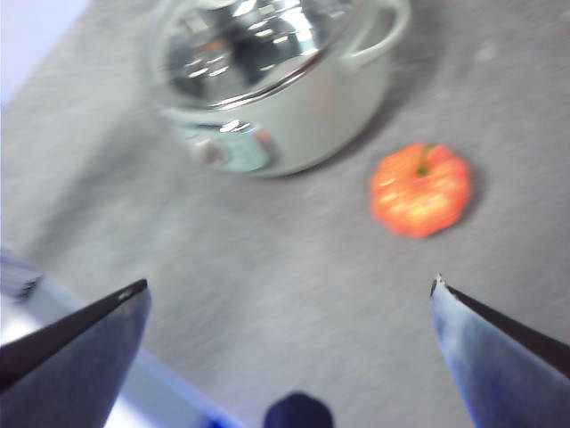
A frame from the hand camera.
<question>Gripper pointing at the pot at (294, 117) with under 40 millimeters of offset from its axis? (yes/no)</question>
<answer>yes</answer>
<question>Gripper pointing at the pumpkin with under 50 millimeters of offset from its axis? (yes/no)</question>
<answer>no</answer>
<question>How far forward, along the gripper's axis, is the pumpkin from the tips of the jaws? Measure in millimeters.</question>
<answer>209</answer>
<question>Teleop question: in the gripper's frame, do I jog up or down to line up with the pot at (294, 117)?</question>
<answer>up</answer>
